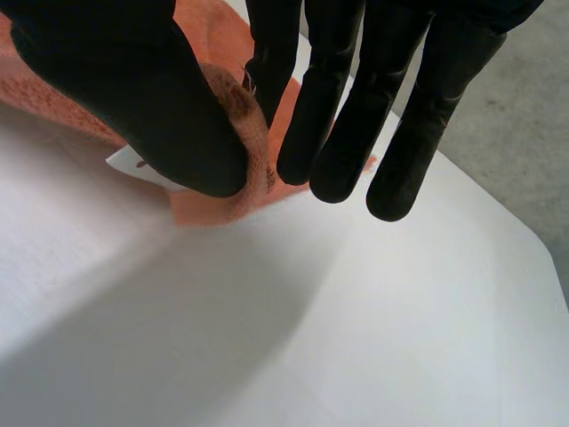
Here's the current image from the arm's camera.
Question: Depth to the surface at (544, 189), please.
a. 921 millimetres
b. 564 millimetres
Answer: b

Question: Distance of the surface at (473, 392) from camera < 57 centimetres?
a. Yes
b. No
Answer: a

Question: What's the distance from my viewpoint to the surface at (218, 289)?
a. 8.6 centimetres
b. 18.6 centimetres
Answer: b

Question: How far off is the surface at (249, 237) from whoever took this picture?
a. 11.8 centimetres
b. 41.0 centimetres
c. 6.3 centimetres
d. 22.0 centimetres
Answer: d

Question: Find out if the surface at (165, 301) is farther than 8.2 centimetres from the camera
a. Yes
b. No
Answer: a

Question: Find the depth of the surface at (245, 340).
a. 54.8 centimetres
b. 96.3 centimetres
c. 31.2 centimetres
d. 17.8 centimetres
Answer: d

